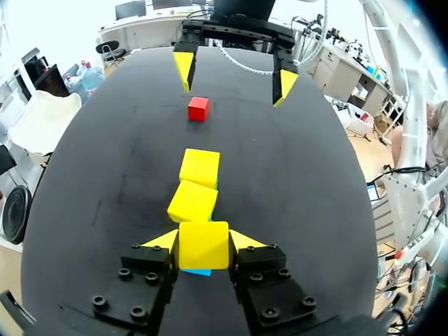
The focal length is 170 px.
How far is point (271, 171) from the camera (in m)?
0.244
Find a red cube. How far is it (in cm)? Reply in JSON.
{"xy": [199, 105], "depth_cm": 27.3}
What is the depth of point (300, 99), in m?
0.354
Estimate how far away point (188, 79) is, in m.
0.142
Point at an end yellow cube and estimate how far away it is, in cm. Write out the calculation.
Location: (199, 165)
Endpoints: (181, 165), (217, 170)
Apparent size = sqrt((217 - 181)^2 + (170 - 165)^2) = 36 px
Real size: about 3.1 cm
Distance from the camera = focal length * real size / apparent size = 170 * 3.1 / 36 = 14.6 cm
